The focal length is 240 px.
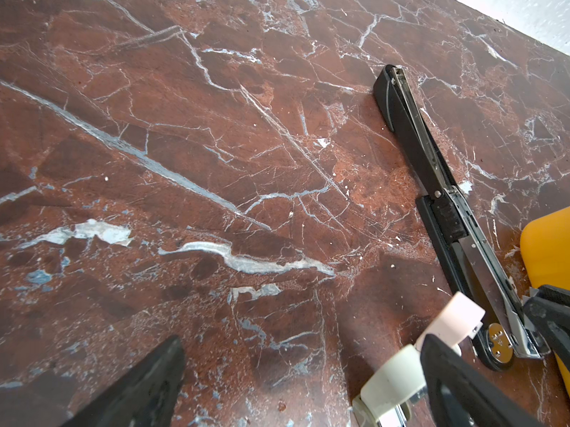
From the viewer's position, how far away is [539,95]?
0.373 m

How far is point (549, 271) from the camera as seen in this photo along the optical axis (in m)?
0.212

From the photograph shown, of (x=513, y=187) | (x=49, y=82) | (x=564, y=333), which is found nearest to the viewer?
(x=564, y=333)

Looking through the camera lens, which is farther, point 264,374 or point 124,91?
point 124,91

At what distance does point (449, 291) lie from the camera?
20.8 cm

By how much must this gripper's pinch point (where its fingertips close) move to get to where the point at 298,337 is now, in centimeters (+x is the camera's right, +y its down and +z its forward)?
(0.4, 3.1, 7.4)

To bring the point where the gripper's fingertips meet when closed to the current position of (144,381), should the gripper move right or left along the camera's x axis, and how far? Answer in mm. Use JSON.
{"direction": "left", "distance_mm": 48}

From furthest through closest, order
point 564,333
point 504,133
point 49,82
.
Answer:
point 504,133
point 49,82
point 564,333

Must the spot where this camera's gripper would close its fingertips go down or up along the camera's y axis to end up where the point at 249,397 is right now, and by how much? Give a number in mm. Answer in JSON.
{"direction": "down", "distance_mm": 56}

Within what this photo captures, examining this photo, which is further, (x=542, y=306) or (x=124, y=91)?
(x=124, y=91)

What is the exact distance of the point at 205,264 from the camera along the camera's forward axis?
6.73 inches

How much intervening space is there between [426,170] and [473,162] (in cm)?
10.7

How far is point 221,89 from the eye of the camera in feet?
0.730

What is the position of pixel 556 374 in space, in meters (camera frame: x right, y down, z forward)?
(0.252, 0.140, 0.205)

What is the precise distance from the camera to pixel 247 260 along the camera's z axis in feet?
0.585

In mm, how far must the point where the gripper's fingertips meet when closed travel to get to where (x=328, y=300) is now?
92

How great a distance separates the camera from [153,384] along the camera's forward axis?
80mm

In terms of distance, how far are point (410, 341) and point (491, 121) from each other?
0.309m

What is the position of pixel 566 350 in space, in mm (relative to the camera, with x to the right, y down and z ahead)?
(183, 83, 143)

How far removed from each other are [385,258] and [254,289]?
0.376 ft

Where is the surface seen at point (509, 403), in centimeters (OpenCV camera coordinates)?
(5.7, 4.5, 5.7)

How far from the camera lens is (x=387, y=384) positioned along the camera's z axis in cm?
11.6

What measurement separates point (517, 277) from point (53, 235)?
1.291 feet

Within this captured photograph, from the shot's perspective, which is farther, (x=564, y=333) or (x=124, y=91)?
(x=124, y=91)

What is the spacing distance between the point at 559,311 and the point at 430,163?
5.30 inches

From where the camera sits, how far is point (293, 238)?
0.191m

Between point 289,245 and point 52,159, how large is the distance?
0.554ft
